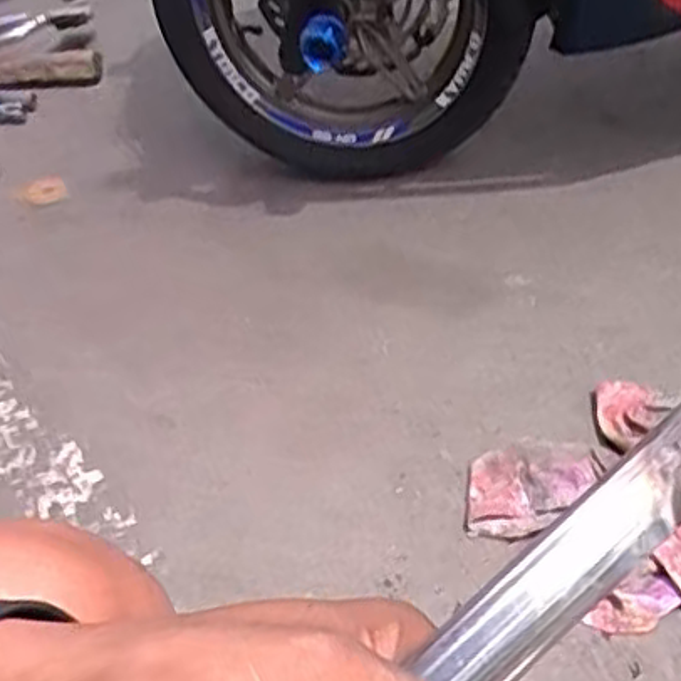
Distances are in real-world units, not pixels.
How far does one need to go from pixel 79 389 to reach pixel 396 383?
14.65 inches

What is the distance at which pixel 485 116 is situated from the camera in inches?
51.46

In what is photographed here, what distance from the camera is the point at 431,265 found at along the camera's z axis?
48.03 inches

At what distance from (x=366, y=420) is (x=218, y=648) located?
86.3 centimetres

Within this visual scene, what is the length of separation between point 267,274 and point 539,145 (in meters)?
0.41

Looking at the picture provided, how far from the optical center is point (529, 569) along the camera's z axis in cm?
21.6

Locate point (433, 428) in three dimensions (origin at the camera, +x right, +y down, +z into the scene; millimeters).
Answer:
(104, 99, 1040)

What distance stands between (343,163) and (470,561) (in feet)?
2.12

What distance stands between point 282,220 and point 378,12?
29.7 cm

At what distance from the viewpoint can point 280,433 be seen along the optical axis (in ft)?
3.50

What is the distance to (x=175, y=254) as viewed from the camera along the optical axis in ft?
4.44

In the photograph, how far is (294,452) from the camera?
104.7 cm

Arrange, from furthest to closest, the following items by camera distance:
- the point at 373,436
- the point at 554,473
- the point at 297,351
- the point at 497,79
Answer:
1. the point at 497,79
2. the point at 297,351
3. the point at 373,436
4. the point at 554,473

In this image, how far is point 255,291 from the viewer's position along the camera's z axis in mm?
1271

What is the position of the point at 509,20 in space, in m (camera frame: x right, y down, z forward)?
(0.219, -0.405, 1.247)

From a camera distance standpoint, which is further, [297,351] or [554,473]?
[297,351]

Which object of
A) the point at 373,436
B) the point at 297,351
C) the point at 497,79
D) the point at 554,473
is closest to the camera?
the point at 554,473

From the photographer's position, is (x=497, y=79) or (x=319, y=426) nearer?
(x=319, y=426)

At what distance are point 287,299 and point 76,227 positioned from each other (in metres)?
0.39

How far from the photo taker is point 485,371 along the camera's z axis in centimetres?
107.0

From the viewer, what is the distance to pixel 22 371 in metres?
1.17

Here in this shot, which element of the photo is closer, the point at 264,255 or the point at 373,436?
the point at 373,436

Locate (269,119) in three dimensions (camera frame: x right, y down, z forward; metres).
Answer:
(-0.092, -0.291, 1.330)
